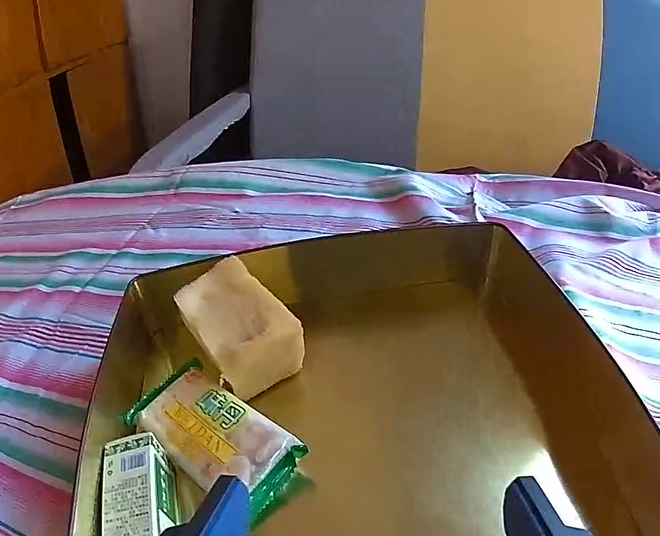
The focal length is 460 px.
1. Where in the image do you see the yellow sponge block, and how far from the camera (in metres)?
(244, 323), 0.27 m
2. Relative to the camera, is the surface at (594, 83) nearer than the surface at (347, 397)? Return a boolean.
False
3. Which object, the surface at (117, 196) or the surface at (24, 184), has more distance to the camera?
surface at (24, 184)
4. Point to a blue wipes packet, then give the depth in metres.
No blue wipes packet visible
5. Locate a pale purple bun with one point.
Pale purple bun not visible
6. is there a gold tin tray here
Return a boolean.
True
